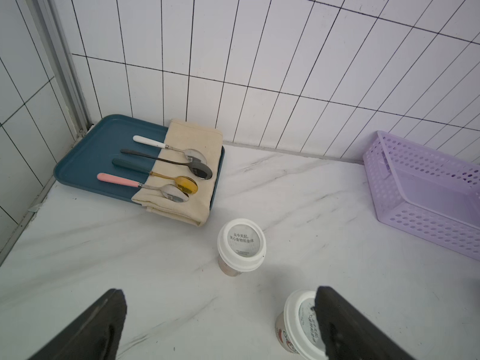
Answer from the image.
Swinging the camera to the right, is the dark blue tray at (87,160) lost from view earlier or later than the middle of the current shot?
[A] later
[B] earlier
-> B
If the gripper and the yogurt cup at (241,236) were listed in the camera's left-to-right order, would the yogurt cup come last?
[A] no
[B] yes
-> B
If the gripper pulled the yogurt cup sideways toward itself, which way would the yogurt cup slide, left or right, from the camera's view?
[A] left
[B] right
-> A
